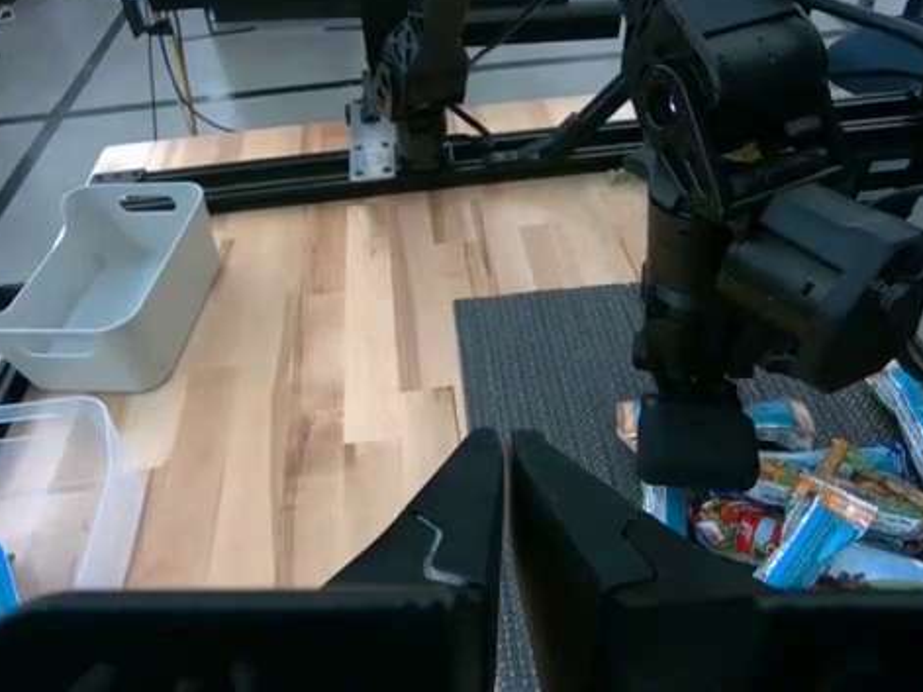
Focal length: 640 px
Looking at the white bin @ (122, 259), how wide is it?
Around 8.6 inches, I'd say.
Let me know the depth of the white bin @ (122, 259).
25.1 inches.
